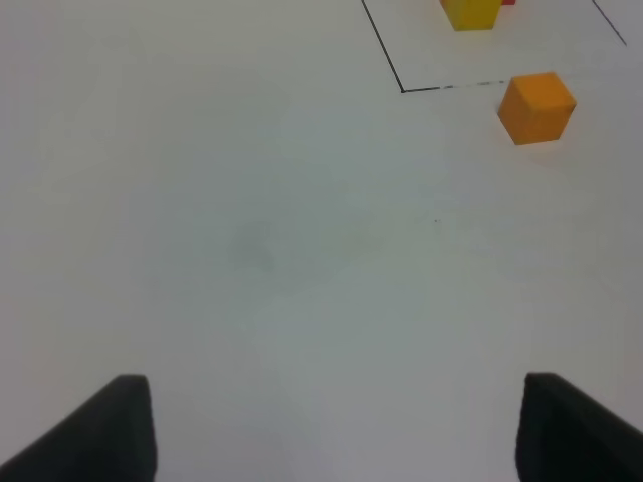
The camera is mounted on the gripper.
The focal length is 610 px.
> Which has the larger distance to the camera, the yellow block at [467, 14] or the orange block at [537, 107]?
the yellow block
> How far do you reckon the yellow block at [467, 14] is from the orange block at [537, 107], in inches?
about 6.2 in
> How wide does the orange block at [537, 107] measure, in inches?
about 2.4 in
